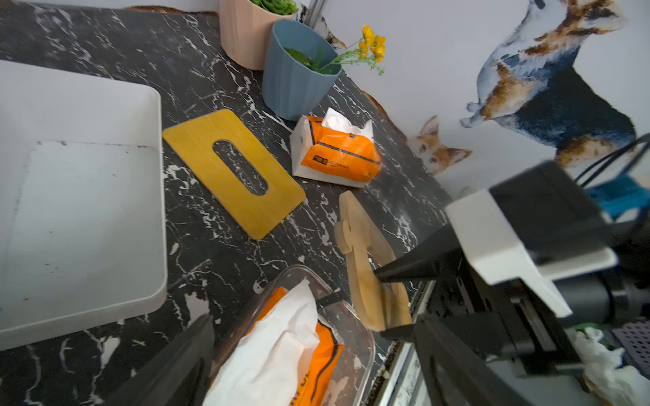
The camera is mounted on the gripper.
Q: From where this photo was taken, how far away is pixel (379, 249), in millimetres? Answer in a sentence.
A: Relative to the camera, pixel (379, 249) sits at a depth of 227 millimetres.
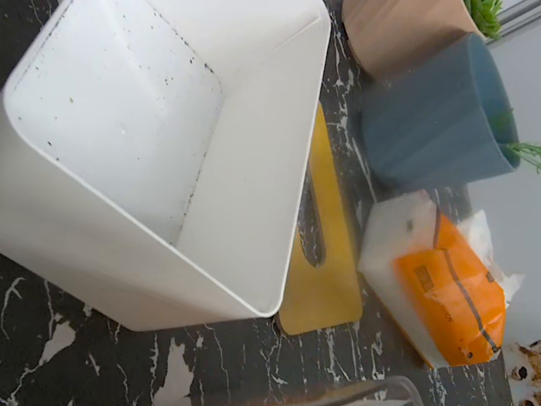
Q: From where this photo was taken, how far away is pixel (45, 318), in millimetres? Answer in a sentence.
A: Relative to the camera, pixel (45, 318) sits at a depth of 198 millimetres.
